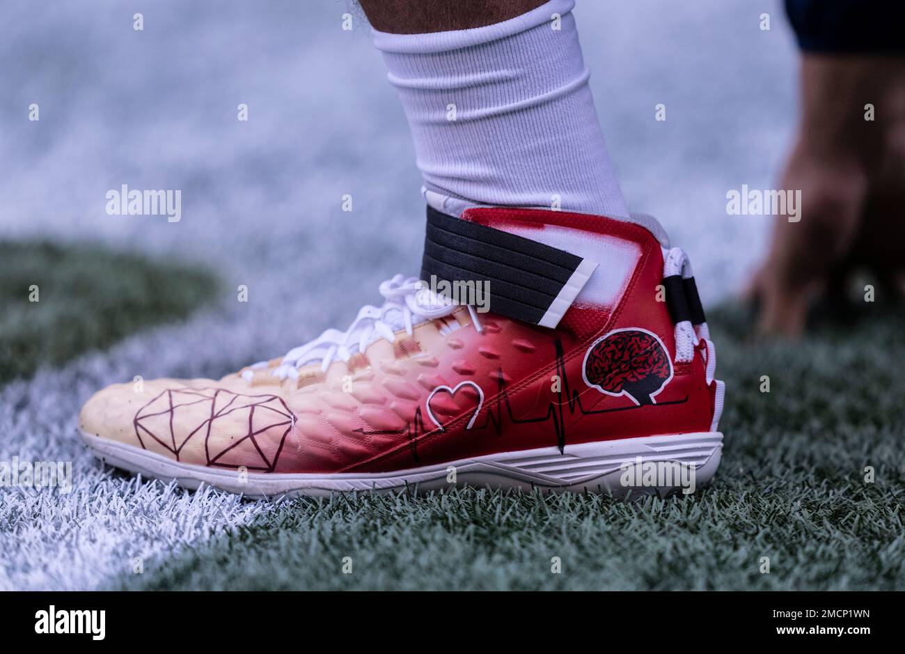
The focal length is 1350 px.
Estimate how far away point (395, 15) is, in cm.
64.5
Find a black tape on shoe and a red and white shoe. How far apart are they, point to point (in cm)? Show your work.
Black tape on shoe: pixel (504, 268), depth ≈ 65.7 cm
Red and white shoe: pixel (460, 385), depth ≈ 66.6 cm
Offset in the image plane ≈ 6.1 cm
Depth offset = 66.6 - 65.7 = 0.9 cm
Distance = √(offset in the image plane² + depth offset²) = √(6.1² + 0.9²) = 6.2 cm
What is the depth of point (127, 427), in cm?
70.0
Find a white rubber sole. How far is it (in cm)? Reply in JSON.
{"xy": [497, 469], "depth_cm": 67.3}
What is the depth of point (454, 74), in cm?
64.0
